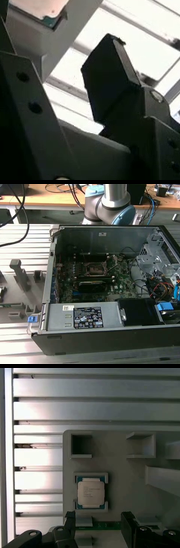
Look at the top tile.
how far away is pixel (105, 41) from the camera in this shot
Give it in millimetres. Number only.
150
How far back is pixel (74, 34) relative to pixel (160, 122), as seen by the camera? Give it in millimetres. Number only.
158
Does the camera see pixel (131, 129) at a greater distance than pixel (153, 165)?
Yes
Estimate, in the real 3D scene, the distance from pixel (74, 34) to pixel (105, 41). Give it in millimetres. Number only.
116
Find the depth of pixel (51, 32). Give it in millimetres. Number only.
245
